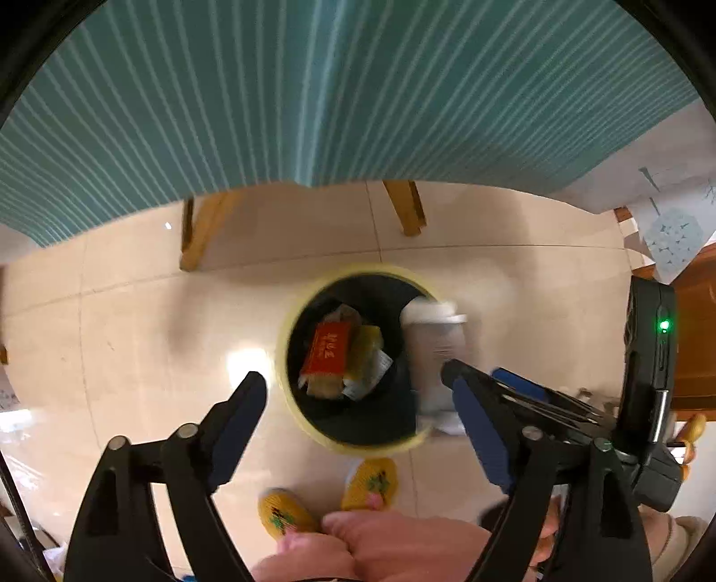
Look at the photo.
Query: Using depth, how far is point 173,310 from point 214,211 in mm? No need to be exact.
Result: 290 millimetres
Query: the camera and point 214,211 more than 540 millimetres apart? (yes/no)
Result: no
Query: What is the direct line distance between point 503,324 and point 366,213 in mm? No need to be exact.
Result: 448 millimetres
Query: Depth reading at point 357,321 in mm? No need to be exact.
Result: 514 millimetres
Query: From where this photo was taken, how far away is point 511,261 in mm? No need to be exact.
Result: 691 millimetres
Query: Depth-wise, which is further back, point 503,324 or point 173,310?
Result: point 503,324
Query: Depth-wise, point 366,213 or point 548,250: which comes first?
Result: point 366,213
